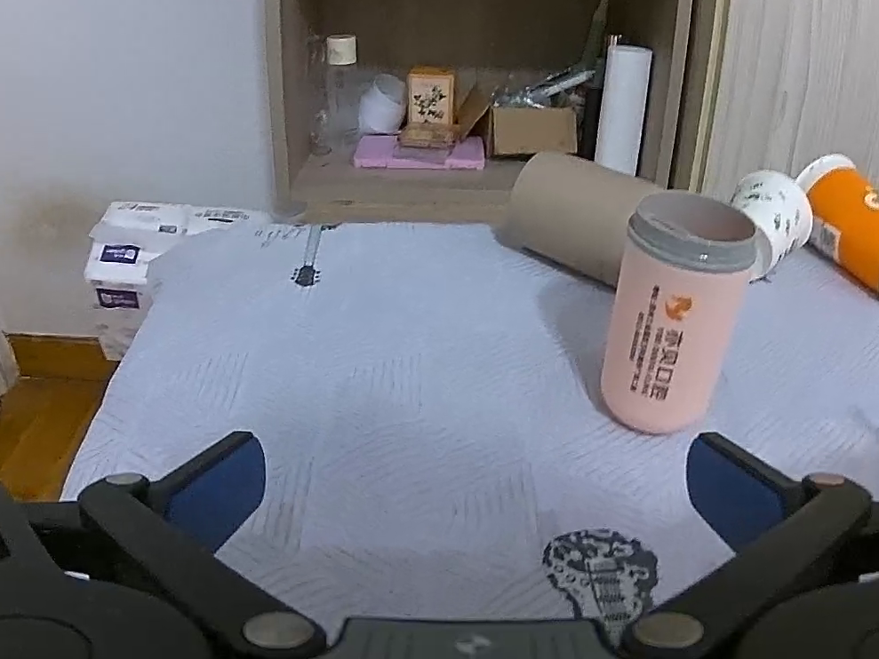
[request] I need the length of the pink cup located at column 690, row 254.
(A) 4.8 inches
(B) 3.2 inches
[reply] A
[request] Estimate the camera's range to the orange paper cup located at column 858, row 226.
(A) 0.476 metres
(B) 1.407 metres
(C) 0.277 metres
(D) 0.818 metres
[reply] A
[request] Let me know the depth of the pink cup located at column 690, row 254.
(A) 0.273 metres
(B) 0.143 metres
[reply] A
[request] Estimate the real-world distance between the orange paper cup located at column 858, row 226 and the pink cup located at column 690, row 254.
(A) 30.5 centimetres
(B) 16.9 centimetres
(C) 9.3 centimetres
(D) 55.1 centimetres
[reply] A
